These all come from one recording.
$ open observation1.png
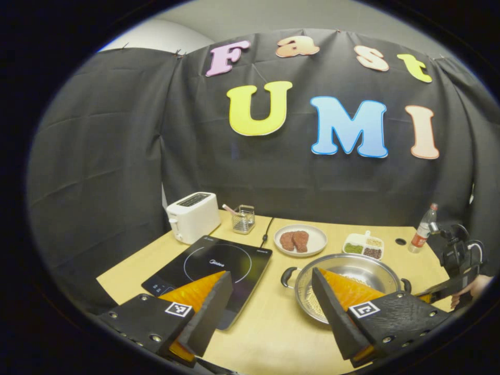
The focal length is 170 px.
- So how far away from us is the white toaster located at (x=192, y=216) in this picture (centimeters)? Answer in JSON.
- {"value_cm": 60.7}
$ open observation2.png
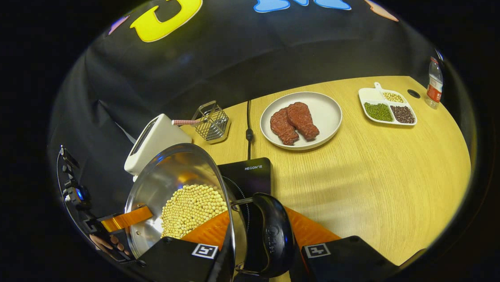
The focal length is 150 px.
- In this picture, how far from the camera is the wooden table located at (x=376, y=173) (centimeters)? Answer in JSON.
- {"value_cm": 17.7}
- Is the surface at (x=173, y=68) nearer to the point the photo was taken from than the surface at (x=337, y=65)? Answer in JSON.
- {"value": false}
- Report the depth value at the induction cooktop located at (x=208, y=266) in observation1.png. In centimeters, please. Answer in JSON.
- {"value_cm": 43.7}
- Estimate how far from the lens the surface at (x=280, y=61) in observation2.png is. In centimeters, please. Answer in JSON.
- {"value_cm": 38.7}
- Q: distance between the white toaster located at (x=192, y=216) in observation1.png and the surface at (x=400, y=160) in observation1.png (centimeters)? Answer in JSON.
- {"value_cm": 95.4}
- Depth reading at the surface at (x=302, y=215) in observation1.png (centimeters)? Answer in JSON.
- {"value_cm": 79.6}
